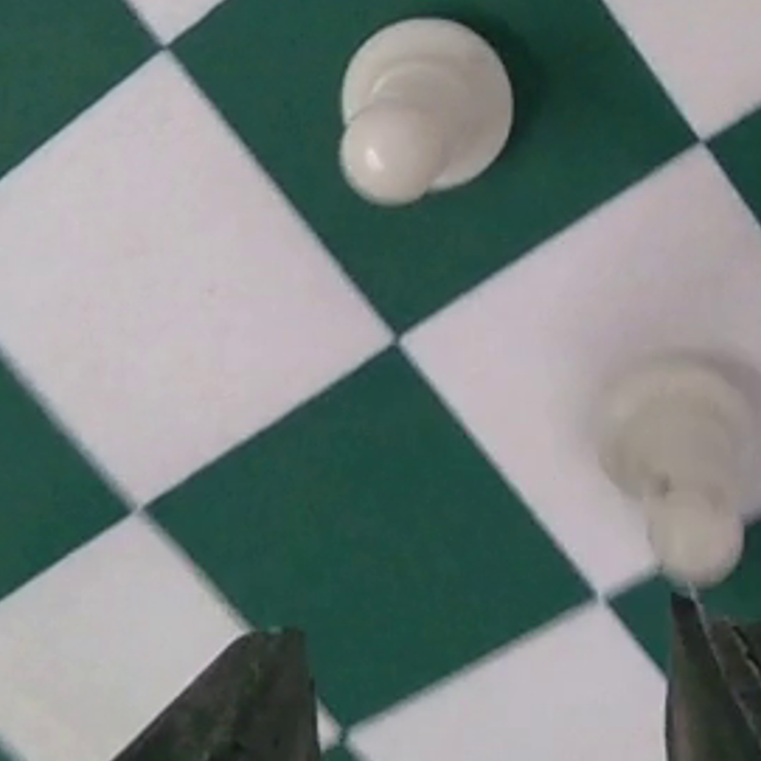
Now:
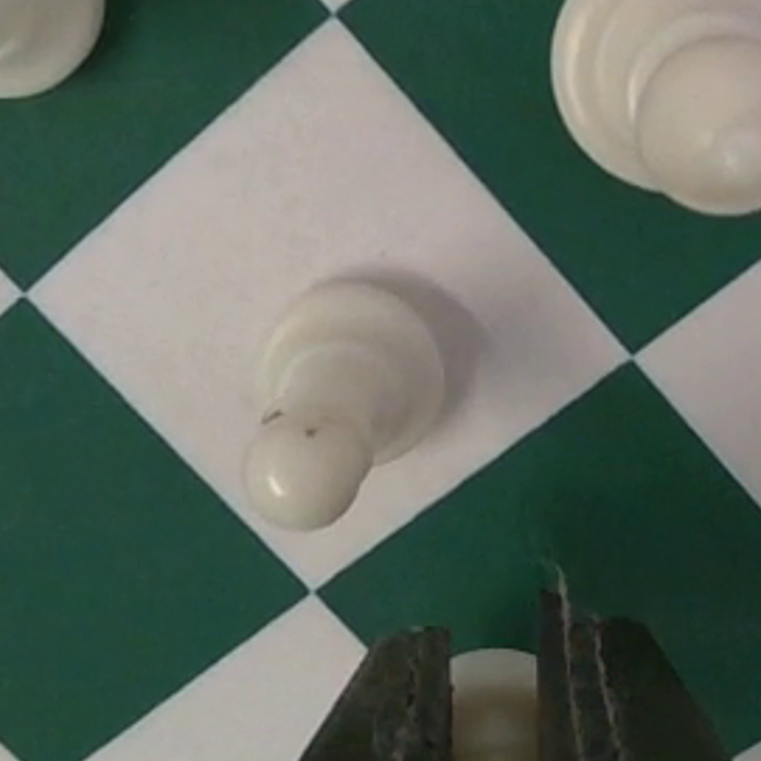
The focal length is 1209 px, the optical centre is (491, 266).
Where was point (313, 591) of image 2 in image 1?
[600, 596]
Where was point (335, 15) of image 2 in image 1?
[703, 142]
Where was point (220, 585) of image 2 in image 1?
[521, 585]
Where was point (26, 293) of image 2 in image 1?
[399, 340]
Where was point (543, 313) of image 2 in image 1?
out of view
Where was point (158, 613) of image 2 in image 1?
[467, 603]
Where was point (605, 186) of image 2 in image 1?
out of view
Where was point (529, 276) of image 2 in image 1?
out of view
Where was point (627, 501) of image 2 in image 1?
out of view
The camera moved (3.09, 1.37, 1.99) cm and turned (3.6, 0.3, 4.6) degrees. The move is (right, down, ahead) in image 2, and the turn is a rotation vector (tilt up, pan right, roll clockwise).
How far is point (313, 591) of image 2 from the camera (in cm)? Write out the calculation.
Match in image 1: (600, 596)
Lens distortion: small
With the camera's turn undone = (600, 596) rotated by (-3.6, -0.3, -4.6) degrees = (625, 669)
Parallax in x = 625 − 313 = 312 px
Pixels from centre = 625 − 491 = 134 px
Depth = (focal length × move right − pixels from centre × move ahead) / parallax = (1209 × 3.09 − 134 × 1.99) / 312 = (3735.81 − 266.66) / 312 = 3469.15 / 312 = 11.1 cm
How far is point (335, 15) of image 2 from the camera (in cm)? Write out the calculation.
Match in image 1: (703, 142)
Lens distortion: small
With the camera's turn undone = (703, 142) rotated by (-3.6, -0.3, -4.6) degrees = (688, 202)
Parallax in x = 688 − 335 = 353 px
Pixels from centre = 688 − 491 = 197 px
Depth = (focal length × move right − pixels from centre × move ahead) / parallax = (1209 × 3.09 − 197 × 1.99) / 353 = (3735.81 − 392.03) / 353 = 3343.78 / 353 = 9.5 cm
